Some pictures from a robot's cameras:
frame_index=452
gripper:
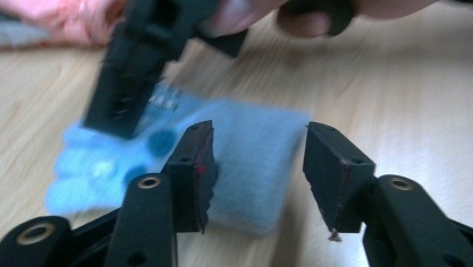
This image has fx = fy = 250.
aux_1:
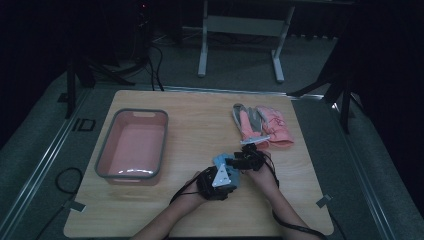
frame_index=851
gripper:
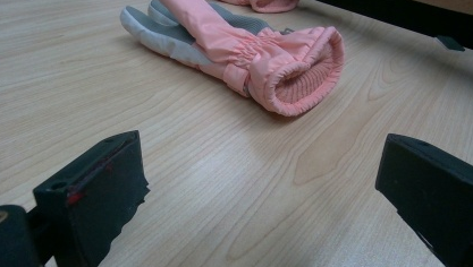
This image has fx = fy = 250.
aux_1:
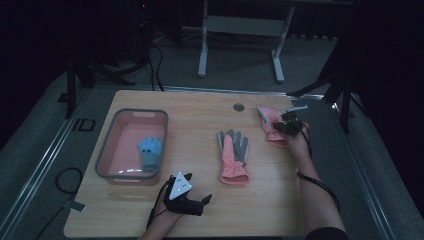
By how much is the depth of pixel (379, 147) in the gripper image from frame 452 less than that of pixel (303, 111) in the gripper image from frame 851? 6.2 cm.
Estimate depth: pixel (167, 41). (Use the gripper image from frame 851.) 22.4 cm.
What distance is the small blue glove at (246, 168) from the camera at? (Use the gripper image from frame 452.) 11.7 cm.
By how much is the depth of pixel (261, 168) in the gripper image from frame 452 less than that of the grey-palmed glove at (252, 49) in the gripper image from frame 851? 6.9 cm.
